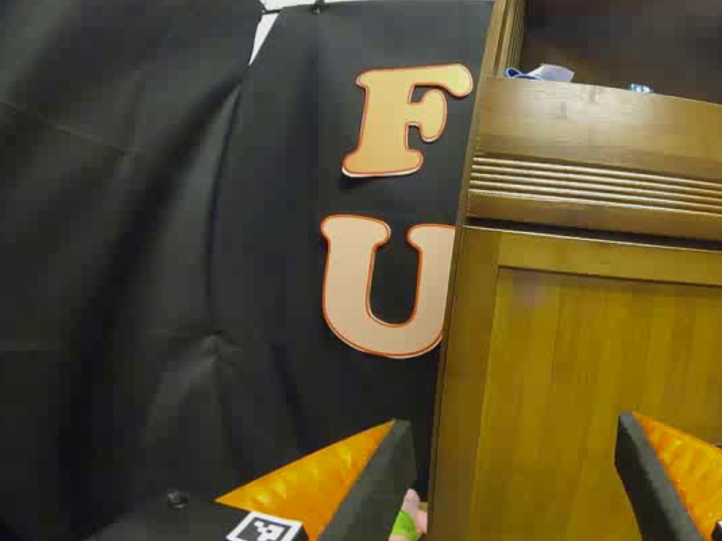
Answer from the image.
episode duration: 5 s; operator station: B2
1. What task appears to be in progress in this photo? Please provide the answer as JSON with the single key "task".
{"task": "moving a gripper near a wooden cabinet"}
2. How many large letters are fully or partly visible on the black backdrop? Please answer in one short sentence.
There are two large letters on the backdrop.
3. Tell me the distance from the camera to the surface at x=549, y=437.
31.9 centimetres.
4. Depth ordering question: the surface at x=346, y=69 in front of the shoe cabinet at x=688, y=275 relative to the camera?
No.
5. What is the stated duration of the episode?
5 s
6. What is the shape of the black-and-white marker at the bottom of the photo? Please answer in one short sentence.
The marker is roughly square.
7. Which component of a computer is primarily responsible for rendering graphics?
The graphics processing unit (GPU)
